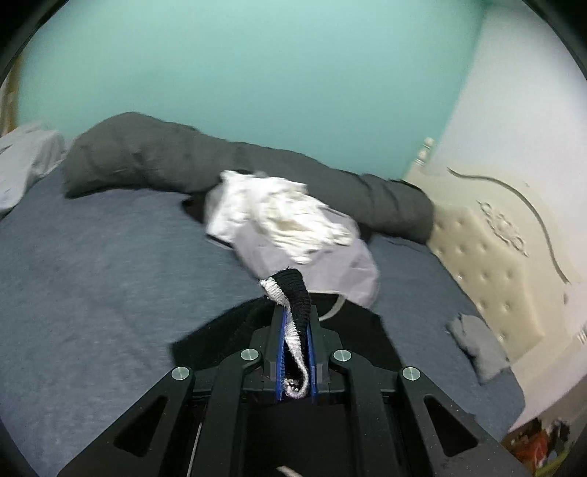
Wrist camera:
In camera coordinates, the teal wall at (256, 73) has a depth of 78.2 cm.
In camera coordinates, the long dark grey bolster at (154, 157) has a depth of 60.1 cm.
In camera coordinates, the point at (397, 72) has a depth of 86.0 cm.
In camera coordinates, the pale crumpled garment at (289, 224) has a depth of 65.0 cm.
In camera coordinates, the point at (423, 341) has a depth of 60.0 cm.
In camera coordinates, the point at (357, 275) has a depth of 64.5 cm.
